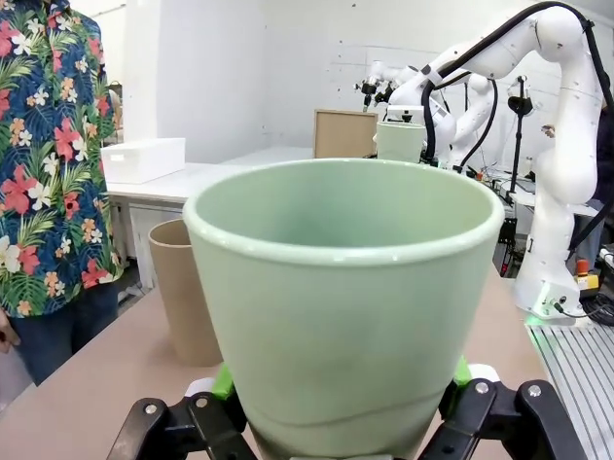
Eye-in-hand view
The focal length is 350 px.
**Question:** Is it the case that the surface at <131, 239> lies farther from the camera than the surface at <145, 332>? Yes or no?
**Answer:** yes

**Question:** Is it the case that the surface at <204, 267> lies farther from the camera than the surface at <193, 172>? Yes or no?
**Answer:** no

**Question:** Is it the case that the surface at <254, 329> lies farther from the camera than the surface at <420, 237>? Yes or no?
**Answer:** no

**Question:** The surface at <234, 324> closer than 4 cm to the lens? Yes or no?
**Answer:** no

